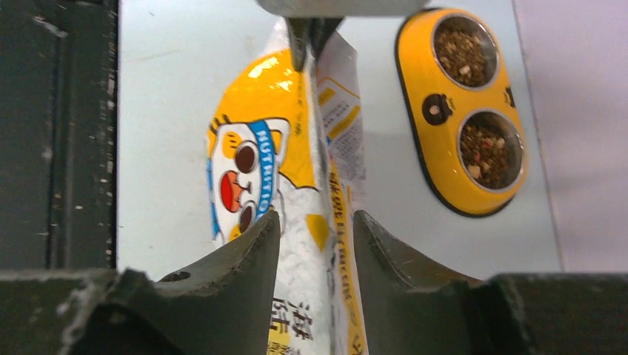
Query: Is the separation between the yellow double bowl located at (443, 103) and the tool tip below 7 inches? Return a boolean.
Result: false
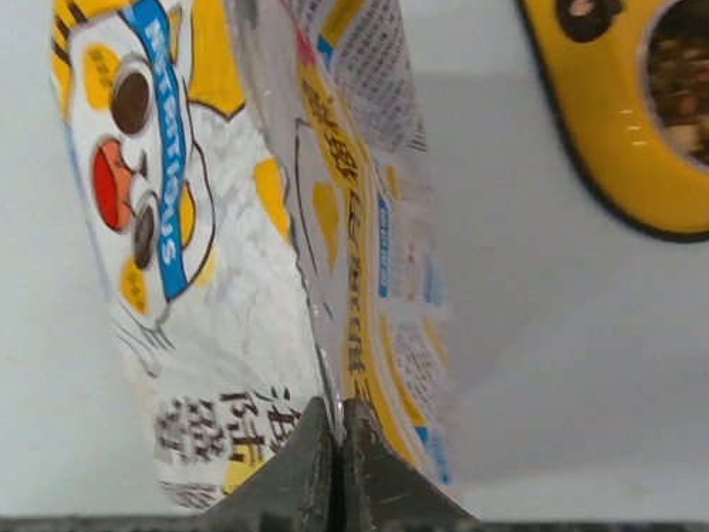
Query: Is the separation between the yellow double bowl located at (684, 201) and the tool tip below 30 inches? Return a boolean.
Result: true
